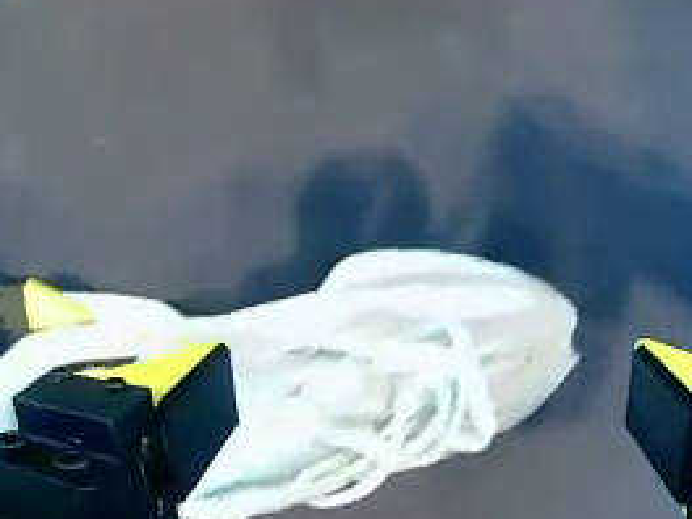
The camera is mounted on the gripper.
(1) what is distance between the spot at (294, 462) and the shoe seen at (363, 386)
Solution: 4.3 cm
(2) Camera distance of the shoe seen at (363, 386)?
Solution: 21.7 cm
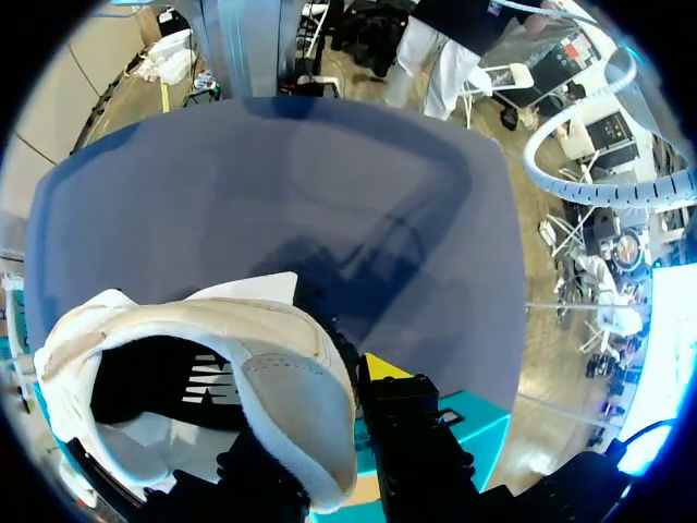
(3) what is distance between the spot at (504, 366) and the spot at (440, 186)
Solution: 46.7 cm
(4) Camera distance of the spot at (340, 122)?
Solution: 39.6 cm
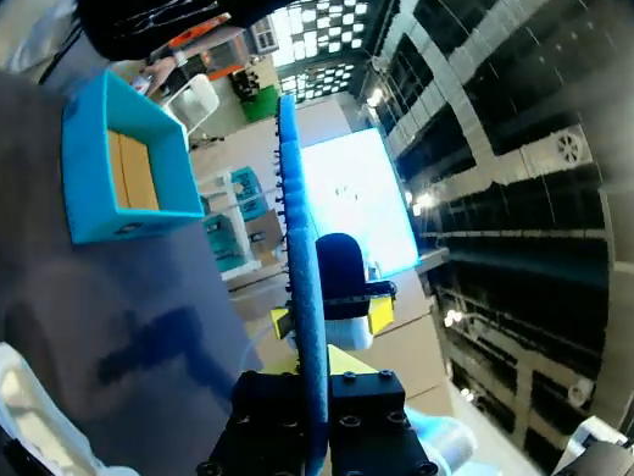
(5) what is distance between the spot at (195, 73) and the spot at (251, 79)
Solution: 463.6 cm
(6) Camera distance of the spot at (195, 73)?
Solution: 235.4 cm
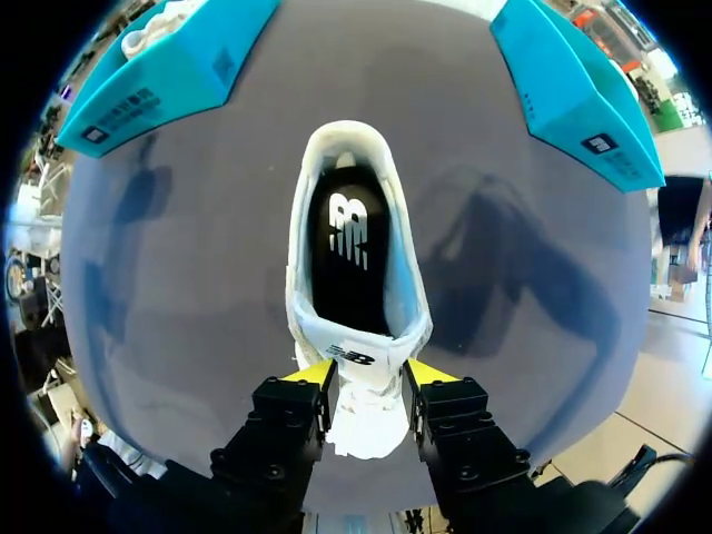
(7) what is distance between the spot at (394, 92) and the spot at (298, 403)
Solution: 29.8 cm
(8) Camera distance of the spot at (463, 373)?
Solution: 24.5 cm
